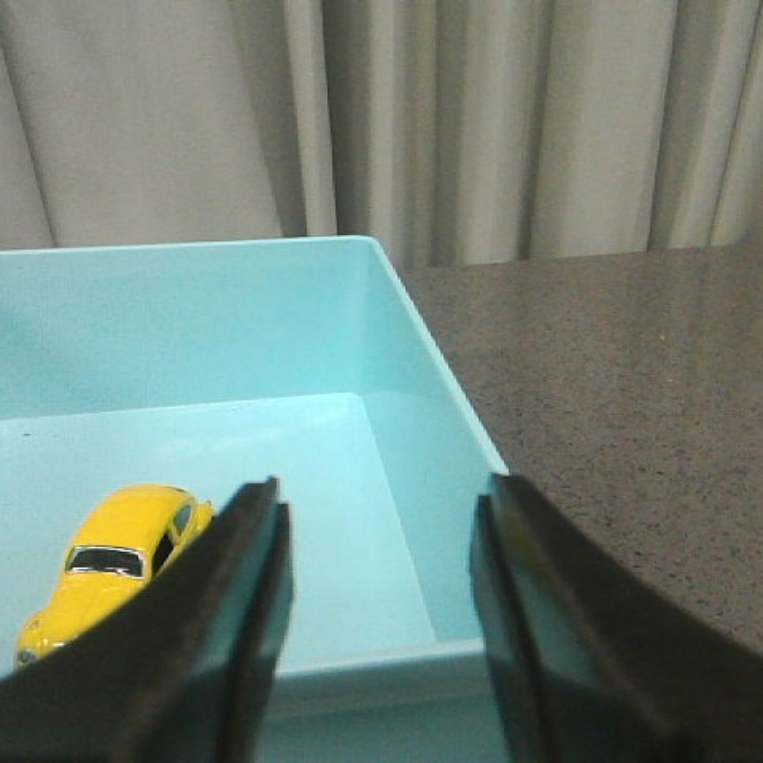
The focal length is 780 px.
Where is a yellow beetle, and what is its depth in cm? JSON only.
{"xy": [142, 525], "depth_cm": 30.3}
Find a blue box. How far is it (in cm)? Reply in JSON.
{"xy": [46, 380], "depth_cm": 44.3}
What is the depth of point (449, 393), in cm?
28.0
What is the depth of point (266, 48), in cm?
62.4
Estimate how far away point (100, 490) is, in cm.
38.8
